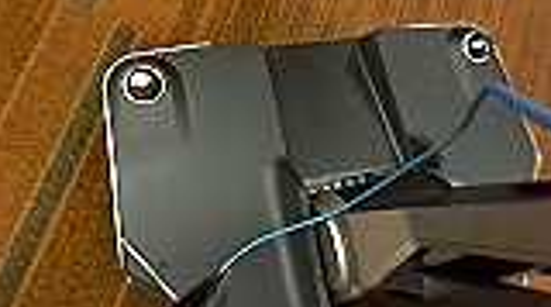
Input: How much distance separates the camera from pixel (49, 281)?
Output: Relative to the camera, pixel (49, 281) sits at a depth of 23.8 in.
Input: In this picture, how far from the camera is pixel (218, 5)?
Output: The distance from the camera to pixel (218, 5) is 28.6 in.
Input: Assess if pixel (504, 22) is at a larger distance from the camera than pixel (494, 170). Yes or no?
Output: yes
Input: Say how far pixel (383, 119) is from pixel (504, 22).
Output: The distance of pixel (383, 119) from pixel (504, 22) is about 29.4 in.
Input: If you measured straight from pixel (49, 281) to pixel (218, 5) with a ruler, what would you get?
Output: Between pixel (49, 281) and pixel (218, 5), the distance is 26.9 in.
